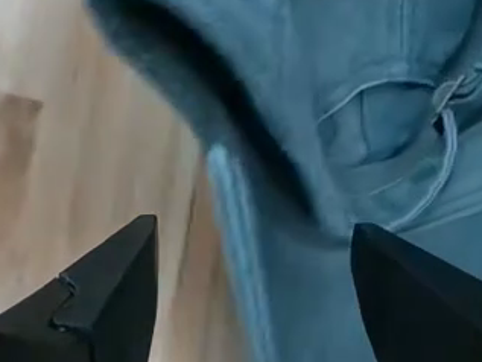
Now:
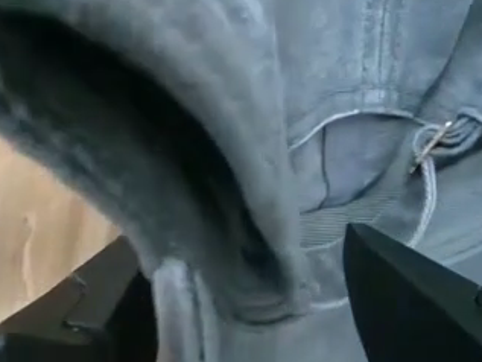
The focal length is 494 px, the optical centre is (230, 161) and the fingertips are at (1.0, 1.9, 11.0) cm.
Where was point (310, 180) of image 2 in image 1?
[351, 138]
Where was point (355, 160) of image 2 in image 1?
[390, 122]
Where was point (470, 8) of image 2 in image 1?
out of view
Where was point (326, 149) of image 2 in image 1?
[364, 112]
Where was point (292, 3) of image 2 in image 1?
out of view
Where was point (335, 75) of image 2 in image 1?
[365, 50]
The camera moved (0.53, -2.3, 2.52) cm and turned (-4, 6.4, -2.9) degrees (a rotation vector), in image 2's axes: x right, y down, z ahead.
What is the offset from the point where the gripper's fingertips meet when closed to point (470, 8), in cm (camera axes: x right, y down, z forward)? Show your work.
Same point in image 1: out of view, so can't triangulate
Estimated depth: about 13.3 cm
Right of the camera = (x - centre x) * depth / focal length = (470 - 230) * 13.3 / 494 = 6.5 cm
Down from the camera = (y - centre y) * depth / focal length = (8 - 161) * 13.3 / 494 = -4.1 cm
From the fingertips = (right, down, depth) - fingertips = (6.5, -4.1, 13.3) - (1.0, 1.9, 11.0) = (5.5, -6.0, 2.3) cm
Between the fingers? no
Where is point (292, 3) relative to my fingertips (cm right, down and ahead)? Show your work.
Same point in image 1: out of view, so can't triangulate
Estimated depth: about 12.0 cm
Right of the camera = (x - centre x) * depth / focal length = (292 - 230) * 12.0 / 494 = 1.5 cm
Down from the camera = (y - centre y) * depth / focal length = (3 - 161) * 12.0 / 494 = -3.8 cm
From the fingertips = (right, down, depth) - fingertips = (1.5, -3.8, 12.0) - (1.0, 1.9, 11.0) = (0.5, -5.7, 1.0) cm
Between the fingers? no
